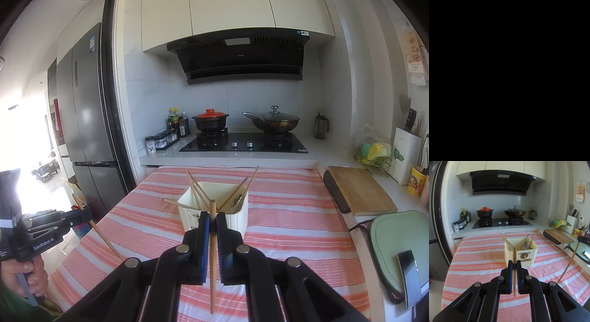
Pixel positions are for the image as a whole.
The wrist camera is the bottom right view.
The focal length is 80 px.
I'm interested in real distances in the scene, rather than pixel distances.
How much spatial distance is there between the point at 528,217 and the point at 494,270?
1285mm

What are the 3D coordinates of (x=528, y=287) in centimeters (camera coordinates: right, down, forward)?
(1.8, 4.5, 6.4)

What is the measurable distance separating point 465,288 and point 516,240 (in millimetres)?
388

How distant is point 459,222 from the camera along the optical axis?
740 millimetres

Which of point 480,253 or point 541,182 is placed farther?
point 541,182

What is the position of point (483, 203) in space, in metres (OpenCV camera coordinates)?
(-0.437, -0.618, 1.103)

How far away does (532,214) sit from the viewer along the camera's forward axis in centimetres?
128.1

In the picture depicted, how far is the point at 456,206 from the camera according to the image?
2.478ft

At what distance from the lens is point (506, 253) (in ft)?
1.302

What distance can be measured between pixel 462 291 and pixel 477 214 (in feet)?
3.868

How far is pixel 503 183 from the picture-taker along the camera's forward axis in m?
0.885

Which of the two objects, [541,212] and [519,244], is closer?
[519,244]

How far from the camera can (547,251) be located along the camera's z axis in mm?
550

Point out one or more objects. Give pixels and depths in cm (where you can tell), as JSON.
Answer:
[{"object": "red-lidded pot", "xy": [484, 213], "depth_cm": 88.7}, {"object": "pink-and-white striped cloth", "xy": [479, 260], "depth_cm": 44.8}, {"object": "metal spoon", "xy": [526, 244], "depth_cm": 46.7}, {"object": "wok", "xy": [514, 212], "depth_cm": 91.9}, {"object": "cream utensil box", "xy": [521, 252], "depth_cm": 35.3}, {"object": "wooden chopstick", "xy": [514, 272]}]

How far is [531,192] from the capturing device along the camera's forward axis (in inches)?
46.63

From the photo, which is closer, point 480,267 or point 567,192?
point 480,267

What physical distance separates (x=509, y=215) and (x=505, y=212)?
8.1cm

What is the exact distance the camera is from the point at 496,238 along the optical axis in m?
0.713
